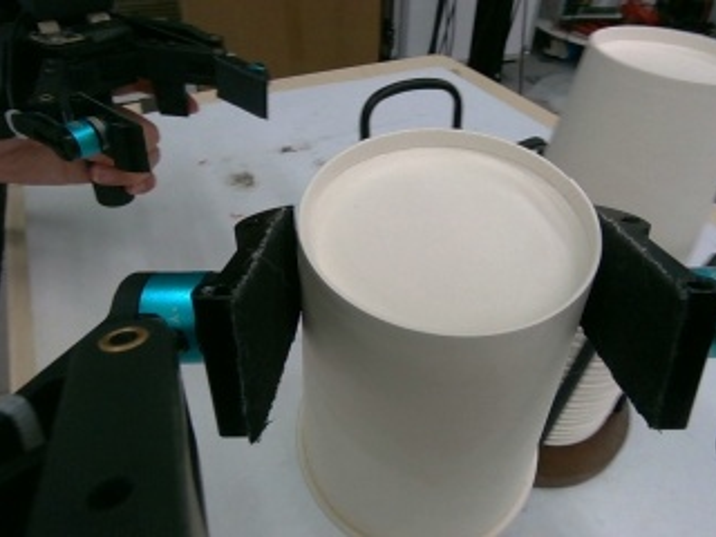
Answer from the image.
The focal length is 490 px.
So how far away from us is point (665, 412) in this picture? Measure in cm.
7.6 cm
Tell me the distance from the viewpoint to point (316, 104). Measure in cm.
57.2 cm
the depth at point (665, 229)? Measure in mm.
155 mm
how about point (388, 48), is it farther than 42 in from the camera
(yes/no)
Yes
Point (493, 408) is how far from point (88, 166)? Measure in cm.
31.2 cm
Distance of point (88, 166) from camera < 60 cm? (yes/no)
Yes
